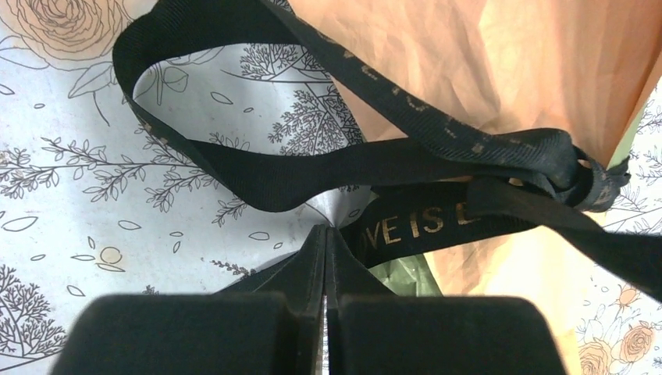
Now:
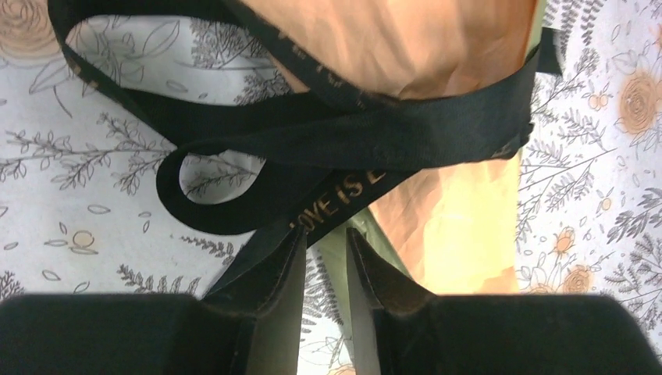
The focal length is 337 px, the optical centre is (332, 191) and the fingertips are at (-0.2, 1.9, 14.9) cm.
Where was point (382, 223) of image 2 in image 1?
[437, 274]
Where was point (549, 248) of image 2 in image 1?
[611, 299]
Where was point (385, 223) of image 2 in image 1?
[440, 274]
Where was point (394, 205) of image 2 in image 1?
[454, 255]
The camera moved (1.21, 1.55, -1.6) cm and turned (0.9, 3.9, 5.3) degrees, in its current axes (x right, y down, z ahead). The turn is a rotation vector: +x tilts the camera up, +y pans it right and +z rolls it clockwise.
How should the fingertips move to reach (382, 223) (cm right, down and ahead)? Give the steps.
Match in image 1: (437, 274)
Lens distortion: small
With the camera's turn undone = (437, 274) rotated by (-0.9, -3.9, -5.3) degrees = (420, 269)
Shift in y = 269 - 223 = 46 px
Pixels from centre = 269 - 191 = 78 px
Depth = (focal length * move down - pixels from centre * move ahead) / shift = (337 * 1.55 - 78 * (-1.6)) / 46 = (522.35 - (-124.8)) / 46 = 647.15 / 46 = 14.1 cm
Right of the camera = (x - centre x) * depth / focal length = (382 - 332) * 14.1 / 337 = 2.1 cm
Down from the camera = (y - centre y) * depth / focal length = (223 - 191) * 14.1 / 337 = 1.3 cm
Offset = (right, down, depth) - fingertips = (2.1, 1.3, 14.1) - (-0.2, 1.9, 14.9) = (2.3, -0.6, -0.8) cm
Would the fingertips close on that exact spot? maybe
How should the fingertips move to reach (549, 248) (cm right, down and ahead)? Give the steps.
Match in image 1: (611, 299)
Lens distortion: small
With the camera's turn undone = (611, 299) rotated by (-0.9, -3.9, -5.3) degrees = (584, 275)
Shift in x = 584 - 549 = 35 px
Pixels from centre = 584 - 332 = 252 px
Depth = (focal length * move right - pixels from centre * move ahead) / shift = (337 * 1.21 - 252 * (-1.6)) / 35 = (407.77 - (-403.2)) / 35 = 810.97 / 35 = 23.2 cm
Right of the camera ≈ 15.2 cm
Down from the camera ≈ 4.0 cm
Offset = (right, down, depth) - fingertips = (15.2, 4.0, 23.2) - (-0.2, 1.9, 14.9) = (15.4, 2.1, 8.3) cm
Would the fingertips close on that exact spot? no
